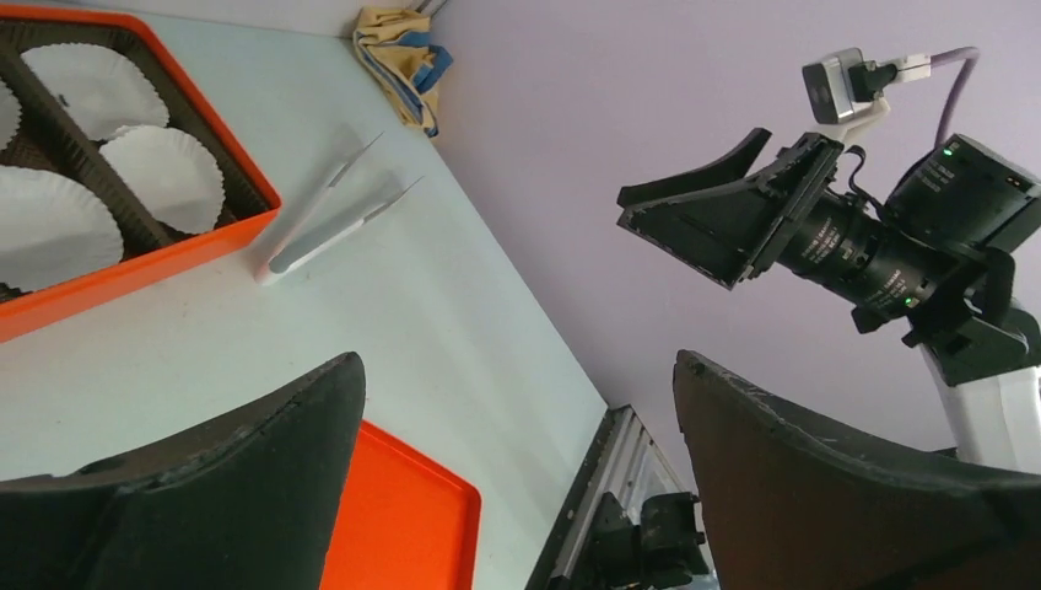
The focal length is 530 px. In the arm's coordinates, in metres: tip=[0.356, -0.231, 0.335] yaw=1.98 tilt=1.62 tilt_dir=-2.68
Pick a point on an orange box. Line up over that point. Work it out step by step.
Orange box: pixel (33, 310)
Spot straight below the gripper: (119, 587)
Gap right in the picture ≈ -0.117 m
Gap up in the picture ≈ 0.118 m
Picture right, in the arm's axes = (cos(yaw), sin(yaw)) = (cos(1.98), sin(1.98)) = (-0.398, 0.917)
Picture up, in the arm's axes = (-sin(yaw), cos(yaw)) = (-0.917, -0.398)
Move = gap right · picture right + gap up · picture up = -0.117 · (-0.398, 0.917) + 0.118 · (-0.917, -0.398) = (-0.062, -0.154) m
New position = tip + move = (0.356, -0.231) + (-0.062, -0.154) = (0.294, -0.385) m
Length of the move = √((-0.062)² + (-0.154)²) = 0.166 m
Lined up to begin with (within 0.02 m)? 0.166 ≥ 0.02, so no
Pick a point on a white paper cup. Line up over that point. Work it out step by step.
White paper cup: pixel (59, 232)
Spot straight below the gripper: (119, 587)
Gap right in the picture ≈ -0.137 m
Gap up in the picture ≈ 0.194 m
Picture right, in the arm's axes = (cos(yaw), sin(yaw)) = (cos(1.98), sin(1.98)) = (-0.398, 0.917)
Picture up, in the arm's axes = (-sin(yaw), cos(yaw)) = (-0.917, -0.398)
Move = gap right · picture right + gap up · picture up = -0.137 · (-0.398, 0.917) + 0.194 · (-0.917, -0.398) = (-0.123, -0.203) m
New position = tip + move = (0.356, -0.231) + (-0.123, -0.203) = (0.233, -0.434) m
Length of the move = √((-0.123)² + (-0.203)²) = 0.237 m
Lined up to begin with (within 0.02 m)? 0.237 ≥ 0.02, so no
